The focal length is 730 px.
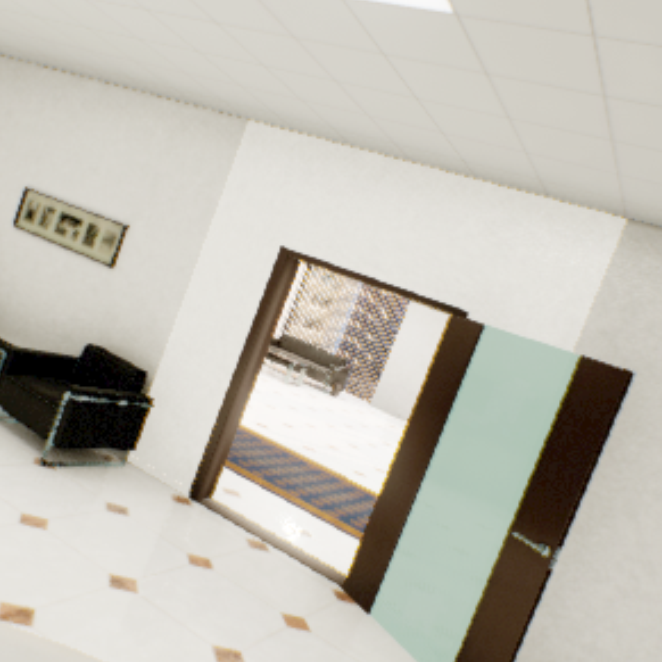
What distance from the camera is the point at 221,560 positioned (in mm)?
4764

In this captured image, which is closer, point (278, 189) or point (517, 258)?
point (517, 258)

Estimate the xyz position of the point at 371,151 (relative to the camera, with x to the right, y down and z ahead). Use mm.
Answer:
(287, -1326, 5439)

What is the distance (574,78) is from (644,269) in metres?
2.06

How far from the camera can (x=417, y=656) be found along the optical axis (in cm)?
450

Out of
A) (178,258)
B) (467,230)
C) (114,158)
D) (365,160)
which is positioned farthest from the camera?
(114,158)

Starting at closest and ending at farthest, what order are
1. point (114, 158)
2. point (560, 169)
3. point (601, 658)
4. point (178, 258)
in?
point (560, 169) < point (601, 658) < point (178, 258) < point (114, 158)

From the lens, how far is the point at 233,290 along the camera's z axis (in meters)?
5.82

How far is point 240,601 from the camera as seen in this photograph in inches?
168

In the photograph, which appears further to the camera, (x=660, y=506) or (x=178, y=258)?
(x=178, y=258)

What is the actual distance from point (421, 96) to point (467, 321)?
5.34ft

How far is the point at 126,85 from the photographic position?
6.39 metres

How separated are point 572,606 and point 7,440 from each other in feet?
13.6

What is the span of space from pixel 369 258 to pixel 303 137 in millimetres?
1153

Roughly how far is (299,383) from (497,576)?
1120 centimetres

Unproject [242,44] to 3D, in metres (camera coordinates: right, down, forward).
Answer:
(-0.50, -1.57, 4.01)

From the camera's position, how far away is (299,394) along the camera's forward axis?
13.8 metres

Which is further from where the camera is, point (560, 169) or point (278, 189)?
point (278, 189)

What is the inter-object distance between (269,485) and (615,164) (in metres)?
4.41

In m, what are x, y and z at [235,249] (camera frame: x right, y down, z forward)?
(-0.79, -0.66, 5.86)

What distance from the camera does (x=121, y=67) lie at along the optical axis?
5.72m

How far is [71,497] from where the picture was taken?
4826 mm

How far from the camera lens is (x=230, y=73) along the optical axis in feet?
15.5
